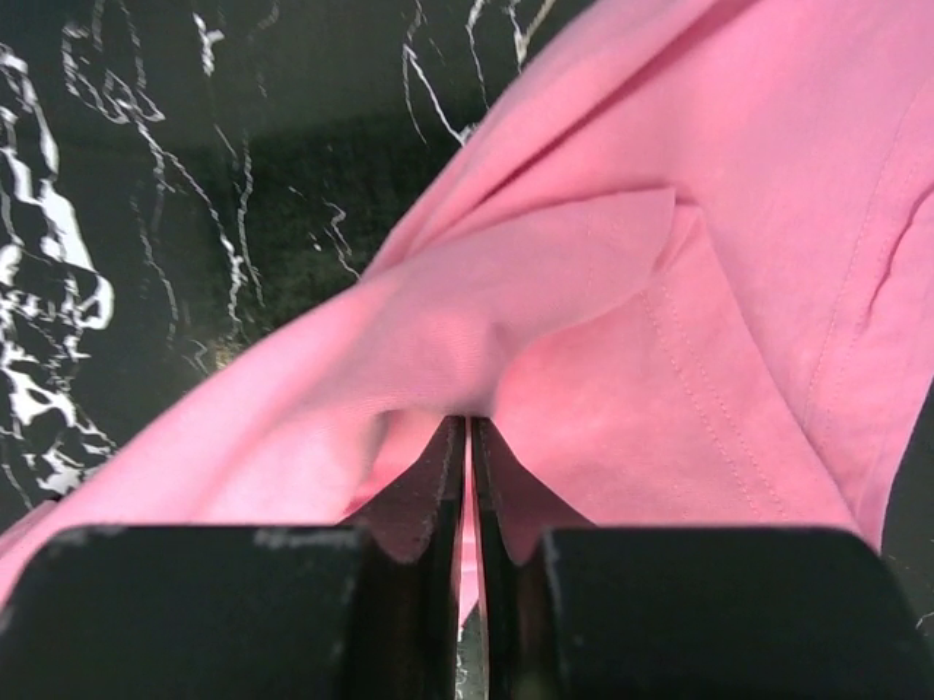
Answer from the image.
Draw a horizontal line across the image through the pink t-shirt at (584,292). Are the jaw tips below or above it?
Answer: Below
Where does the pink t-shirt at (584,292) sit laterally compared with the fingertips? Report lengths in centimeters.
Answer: Right 3.2 cm
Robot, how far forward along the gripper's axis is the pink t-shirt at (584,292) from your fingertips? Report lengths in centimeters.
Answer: 3.2 cm
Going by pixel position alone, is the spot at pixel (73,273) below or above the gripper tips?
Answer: Above
